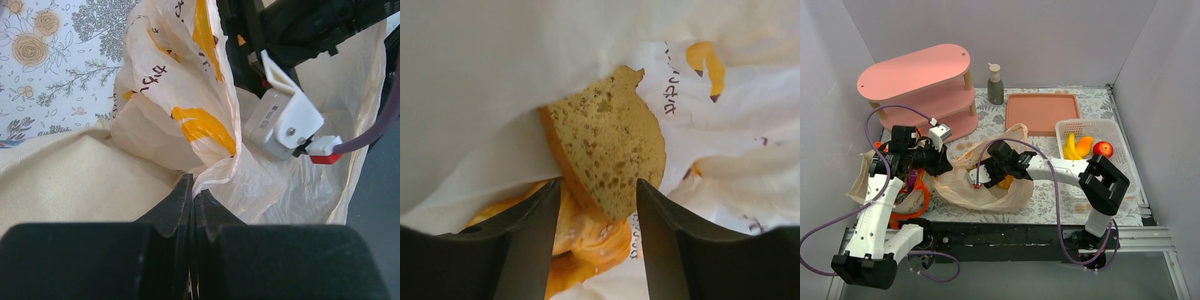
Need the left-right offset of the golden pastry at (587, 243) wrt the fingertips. Relative to the jaws, the side-to-side position of the golden pastry at (587, 243) is 0.007 m left.
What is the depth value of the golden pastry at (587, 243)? The golden pastry at (587, 243) sits 0.171 m from the camera.
